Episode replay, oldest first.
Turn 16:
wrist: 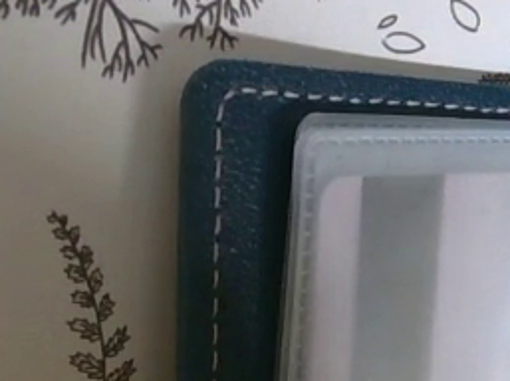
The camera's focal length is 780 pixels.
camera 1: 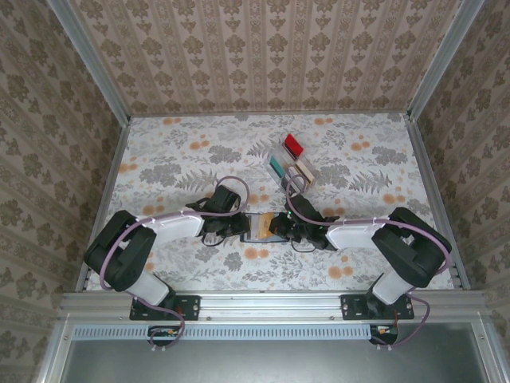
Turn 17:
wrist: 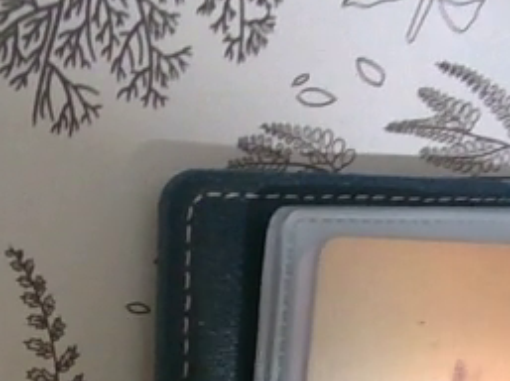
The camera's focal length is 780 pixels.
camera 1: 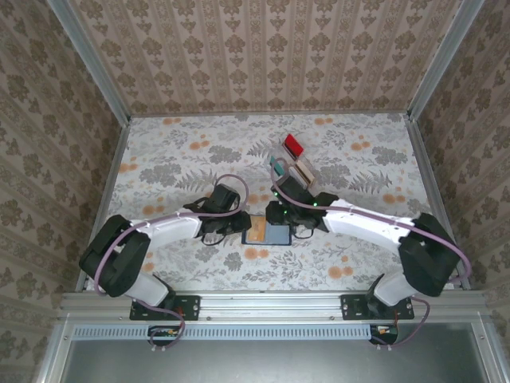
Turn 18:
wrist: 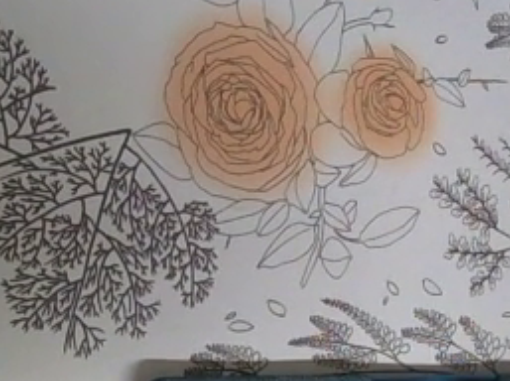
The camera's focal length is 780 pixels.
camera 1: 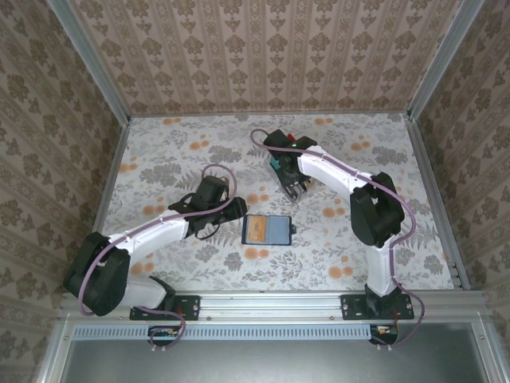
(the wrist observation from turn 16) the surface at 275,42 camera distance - 9.1 centimeters.
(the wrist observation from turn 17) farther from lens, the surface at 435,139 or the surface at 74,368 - The surface at 435,139.
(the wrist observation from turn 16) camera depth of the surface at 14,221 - 7.9 centimeters.
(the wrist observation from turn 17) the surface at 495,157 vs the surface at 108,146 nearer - The surface at 108,146.
